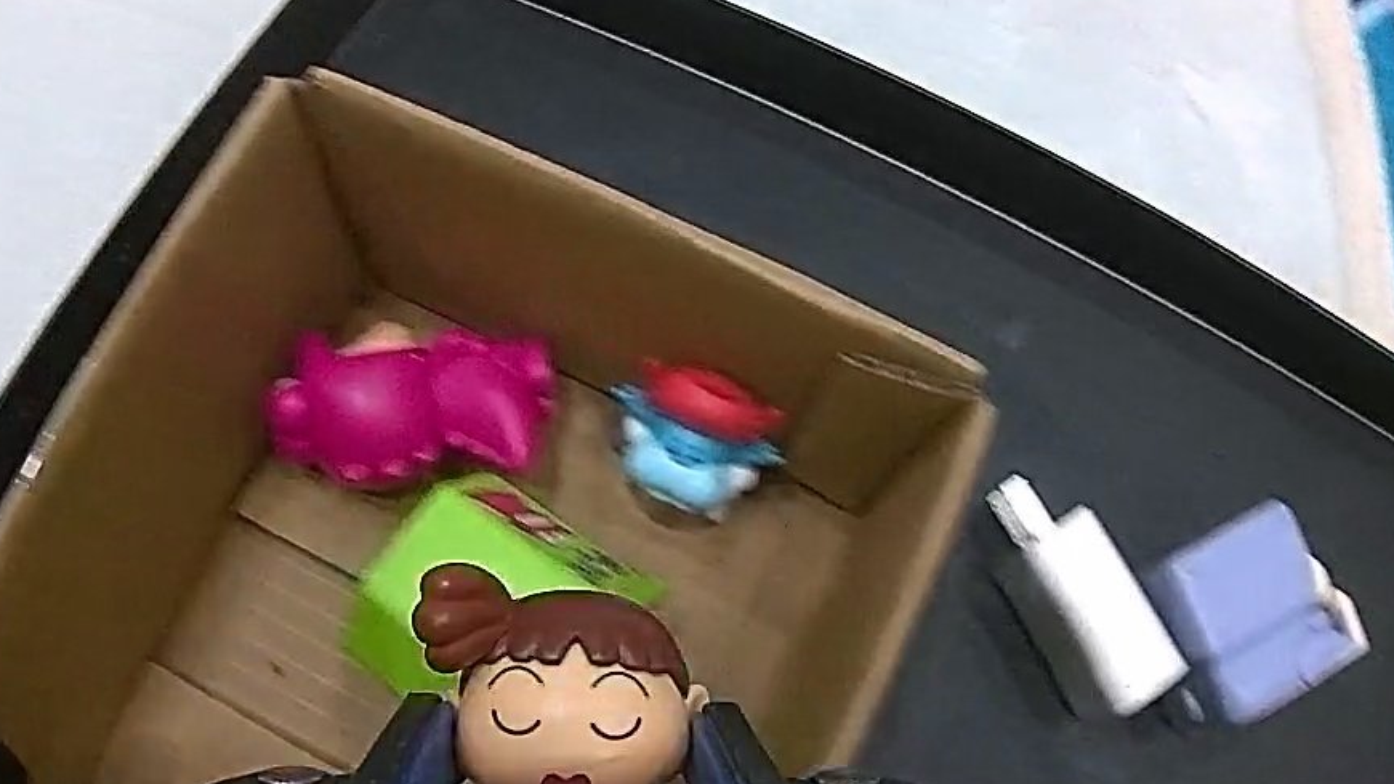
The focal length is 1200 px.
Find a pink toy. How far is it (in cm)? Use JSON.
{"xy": [375, 411], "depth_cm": 27.7}
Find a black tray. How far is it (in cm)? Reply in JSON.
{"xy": [1167, 388], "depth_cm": 31.4}
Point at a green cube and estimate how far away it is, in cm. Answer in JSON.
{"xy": [481, 518], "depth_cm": 25.2}
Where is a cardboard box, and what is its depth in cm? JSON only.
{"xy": [143, 627], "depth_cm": 28.1}
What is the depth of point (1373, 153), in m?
0.327
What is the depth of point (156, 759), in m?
0.287
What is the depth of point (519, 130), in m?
0.350
